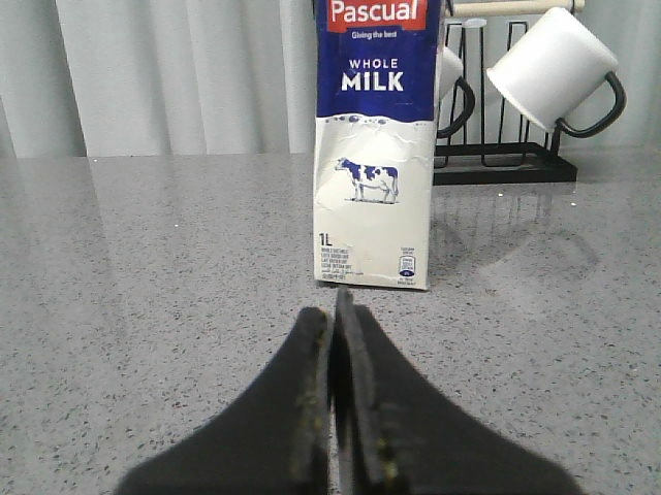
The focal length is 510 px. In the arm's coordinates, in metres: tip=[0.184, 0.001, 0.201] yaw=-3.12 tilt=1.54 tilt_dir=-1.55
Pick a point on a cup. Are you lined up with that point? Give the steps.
Cup: at (559, 62)
Spot straight below the gripper: below the picture
Gap right in the picture ≈ 0.213 m
Gap up in the picture ≈ 0.389 m
Picture right, in the arm's axes = (cos(yaw), sin(yaw)) = (cos(-3.12), sin(-3.12)) = (-1.000, -0.022)
Picture up, in the arm's axes = (-sin(yaw), cos(yaw)) = (0.022, -1.000)
Move = gap right × picture right + gap up × picture up = 0.213 × (-1.000, -0.022) + 0.389 × (0.022, -1.000) = (-0.204, -0.394) m
Goal = tip + move = (0.184, 0.001) + (-0.204, -0.394) = (-0.020, -0.393) m
Length of the move = √((-0.204)² + (-0.394)²) = 0.444 m
Lined up (within 0.02 m)? 0.444 ≥ 0.02, so no
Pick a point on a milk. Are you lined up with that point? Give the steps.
Milk: at (377, 88)
Spot straight below the gripper: below the picture
Gap right in the picture ≈ 0.030 m
Gap up in the picture ≈ 0.201 m
Picture right, in the arm's axes = (cos(yaw), sin(yaw)) = (cos(-3.12), sin(-3.12)) = (-1.000, -0.022)
Picture up, in the arm's axes = (-sin(yaw), cos(yaw)) = (0.022, -1.000)
Move = gap right × picture right + gap up × picture up = 0.030 × (-1.000, -0.022) + 0.201 × (0.022, -1.000) = (-0.026, -0.202) m
Goal = tip + move = (0.184, 0.001) + (-0.026, -0.202) = (0.158, -0.201) m
Length of the move = √((-0.026)² + (-0.202)²) = 0.204 m
Lined up (within 0.02 m)? 0.204 ≥ 0.02, so no
